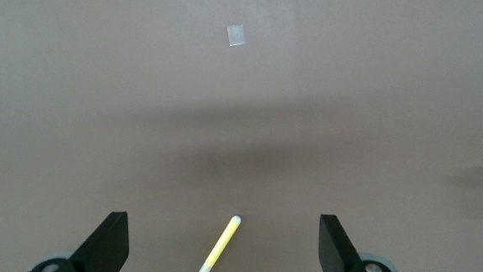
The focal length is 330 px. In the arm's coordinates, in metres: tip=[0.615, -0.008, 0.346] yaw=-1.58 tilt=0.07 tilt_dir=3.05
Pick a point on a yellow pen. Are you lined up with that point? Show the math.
Yellow pen: at (236, 220)
Going straight down, the gripper lands at: (239, 102)
Offset right in the image ≈ -0.011 m
Offset up in the image ≈ -0.196 m
Image right, in the arm's axes = (cos(yaw), sin(yaw)) = (cos(-1.58), sin(-1.58)) = (-0.009, -1.000)
Image up, in the arm's axes = (-sin(yaw), cos(yaw)) = (1.000, -0.009)
Move = offset right × image right + offset up × image up = -0.011 × (-0.009, -1.000) + (-0.196) × (1.000, -0.009) = (-0.196, 0.013) m
New position = tip + move = (0.615, -0.008) + (-0.196, 0.013) = (0.419, 0.005) m
Length of the move = √((-0.196)² + 0.013²) = 0.196 m
Lined up (within 0.02 m)? 0.196 ≥ 0.02, so no
